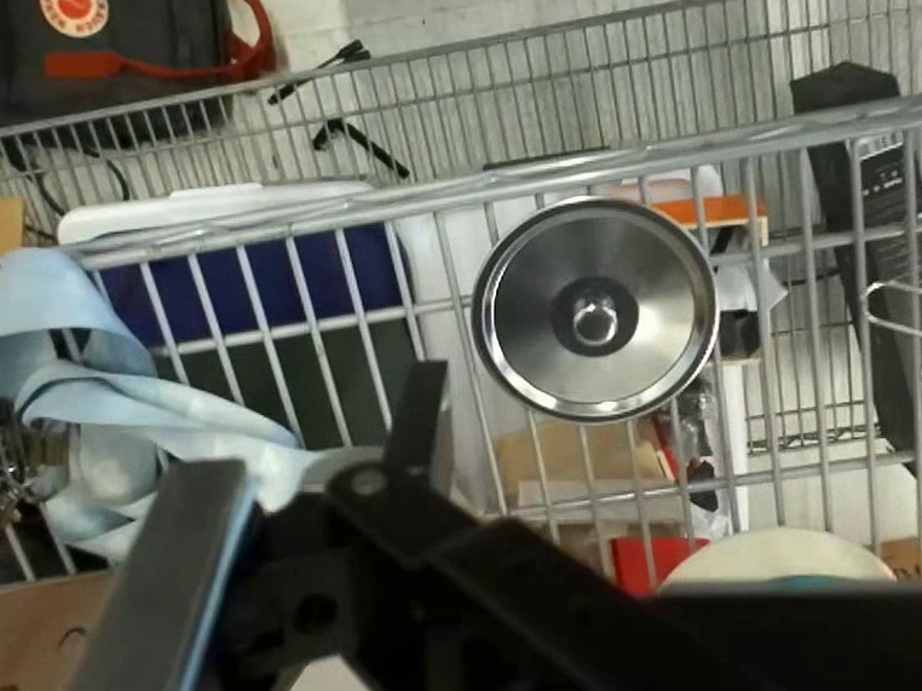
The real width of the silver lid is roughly 4 inches.
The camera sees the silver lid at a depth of 14 inches.
